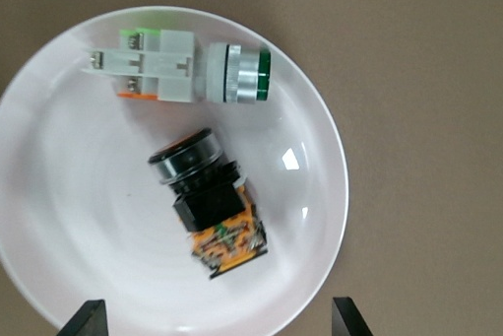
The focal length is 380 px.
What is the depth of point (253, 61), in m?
0.171
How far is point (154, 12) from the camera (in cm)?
17.5
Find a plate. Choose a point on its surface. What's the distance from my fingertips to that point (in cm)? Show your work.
Where the fingertips would meet: pixel (219, 304), depth ~ 16.4 cm
Plate: pixel (83, 223), depth ~ 21.1 cm
Ahead = object depth - fingertip depth = 21.1 - 16.4 = 4.7 cm
Right of the fingertips ~ -7.9 cm
Down from the fingertips ~ -2.8 cm
Total distance = sqrt(ahead**2 + right**2 + down**2) = sqrt(4.7**2 + (-7.9)**2 + (-2.8)**2) = 9.6 cm
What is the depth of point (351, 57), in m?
0.196
